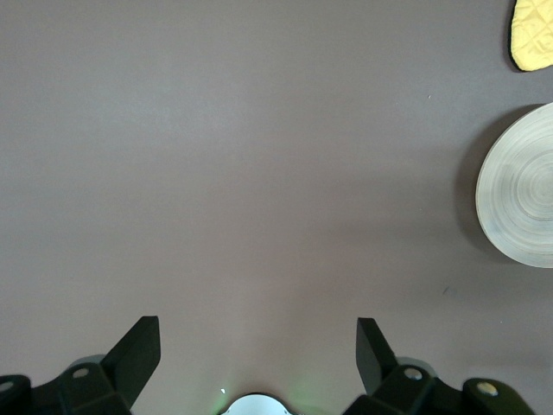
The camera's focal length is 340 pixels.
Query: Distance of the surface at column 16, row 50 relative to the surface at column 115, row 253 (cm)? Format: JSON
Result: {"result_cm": 40.7}
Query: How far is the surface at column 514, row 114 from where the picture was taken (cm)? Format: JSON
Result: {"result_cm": 60.0}
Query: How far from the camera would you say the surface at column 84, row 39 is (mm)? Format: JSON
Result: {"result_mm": 592}
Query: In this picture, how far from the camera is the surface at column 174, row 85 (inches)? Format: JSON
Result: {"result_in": 23.8}
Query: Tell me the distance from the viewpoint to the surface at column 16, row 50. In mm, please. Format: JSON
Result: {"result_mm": 599}
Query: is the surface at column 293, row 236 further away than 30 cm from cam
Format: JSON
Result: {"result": true}
